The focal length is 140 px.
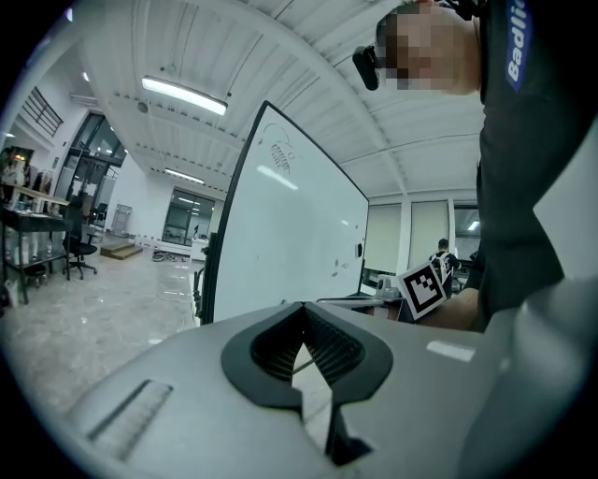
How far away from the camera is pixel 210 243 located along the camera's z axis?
361mm

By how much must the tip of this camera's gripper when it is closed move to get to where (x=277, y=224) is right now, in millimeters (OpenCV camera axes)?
(-101, -84, 417)

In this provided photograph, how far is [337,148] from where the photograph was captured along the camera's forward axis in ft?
6.944

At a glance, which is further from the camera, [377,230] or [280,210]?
[377,230]

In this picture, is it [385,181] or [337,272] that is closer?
[337,272]

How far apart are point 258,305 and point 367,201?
47.81 inches

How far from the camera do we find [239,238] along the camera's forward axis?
42.5 centimetres

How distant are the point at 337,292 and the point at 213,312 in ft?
2.477

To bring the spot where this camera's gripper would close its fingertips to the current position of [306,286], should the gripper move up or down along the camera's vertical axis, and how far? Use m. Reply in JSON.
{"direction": "down", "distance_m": 0.212}

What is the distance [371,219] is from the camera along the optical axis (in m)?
3.196

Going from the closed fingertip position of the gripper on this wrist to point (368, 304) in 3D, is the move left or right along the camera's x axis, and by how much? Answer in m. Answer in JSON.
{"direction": "right", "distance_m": 0.090}

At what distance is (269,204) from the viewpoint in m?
0.500

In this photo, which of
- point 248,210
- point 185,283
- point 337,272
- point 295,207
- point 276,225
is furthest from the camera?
point 185,283

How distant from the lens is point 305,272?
25.66 inches

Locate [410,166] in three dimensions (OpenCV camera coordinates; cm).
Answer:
(192.4, -116.2, 197.4)

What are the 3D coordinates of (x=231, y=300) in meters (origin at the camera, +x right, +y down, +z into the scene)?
(-0.230, 0.222, 0.406)

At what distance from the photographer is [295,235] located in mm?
599

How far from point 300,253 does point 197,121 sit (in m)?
2.773

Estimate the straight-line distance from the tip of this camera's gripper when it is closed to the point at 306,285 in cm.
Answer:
58.6

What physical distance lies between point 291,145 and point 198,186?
15.525 ft

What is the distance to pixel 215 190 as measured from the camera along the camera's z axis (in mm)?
4102

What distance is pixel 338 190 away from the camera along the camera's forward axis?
2.754ft

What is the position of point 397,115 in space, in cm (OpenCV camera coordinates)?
(115.9, -141.7, 119.3)

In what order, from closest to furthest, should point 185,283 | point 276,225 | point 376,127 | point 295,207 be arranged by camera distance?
point 276,225 < point 295,207 < point 376,127 < point 185,283

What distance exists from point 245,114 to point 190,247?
4.272 m

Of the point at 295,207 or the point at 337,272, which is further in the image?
the point at 337,272

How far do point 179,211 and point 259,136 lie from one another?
4.986 m
